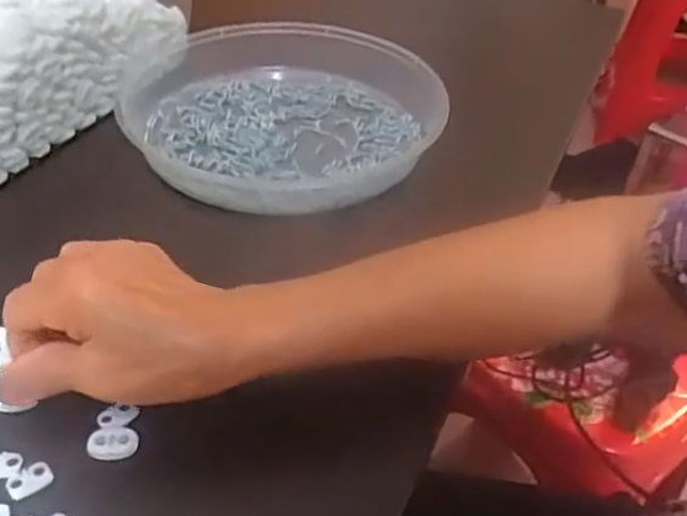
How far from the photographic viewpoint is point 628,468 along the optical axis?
29.37 inches

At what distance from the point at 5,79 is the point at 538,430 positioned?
23.67 inches

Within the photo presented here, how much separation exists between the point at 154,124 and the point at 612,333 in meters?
0.358

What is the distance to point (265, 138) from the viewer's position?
53.9 cm

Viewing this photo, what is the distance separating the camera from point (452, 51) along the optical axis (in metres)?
0.960

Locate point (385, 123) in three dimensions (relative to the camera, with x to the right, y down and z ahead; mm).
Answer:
(33, -104, 563)

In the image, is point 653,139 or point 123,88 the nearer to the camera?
point 123,88

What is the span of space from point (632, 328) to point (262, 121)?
12.37 inches

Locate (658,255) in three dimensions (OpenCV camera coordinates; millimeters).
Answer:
(137, -1, 318)

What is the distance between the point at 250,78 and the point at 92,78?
137mm

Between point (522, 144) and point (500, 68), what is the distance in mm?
150

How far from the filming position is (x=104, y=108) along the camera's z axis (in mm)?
548

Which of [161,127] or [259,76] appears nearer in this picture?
[161,127]

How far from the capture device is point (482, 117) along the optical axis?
104.8cm

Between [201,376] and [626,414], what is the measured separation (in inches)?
22.96

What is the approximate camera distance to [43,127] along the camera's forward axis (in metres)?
0.497

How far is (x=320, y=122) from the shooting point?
1.855 ft

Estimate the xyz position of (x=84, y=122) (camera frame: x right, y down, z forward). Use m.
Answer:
(-0.192, -0.100, 0.533)

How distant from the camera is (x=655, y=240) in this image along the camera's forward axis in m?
0.320

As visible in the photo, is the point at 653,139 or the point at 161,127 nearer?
the point at 161,127

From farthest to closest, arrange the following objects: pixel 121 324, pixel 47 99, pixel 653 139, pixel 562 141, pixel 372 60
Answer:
pixel 653 139 > pixel 562 141 > pixel 372 60 > pixel 47 99 > pixel 121 324

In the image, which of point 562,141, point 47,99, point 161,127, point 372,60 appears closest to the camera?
point 47,99

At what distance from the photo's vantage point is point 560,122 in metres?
1.016
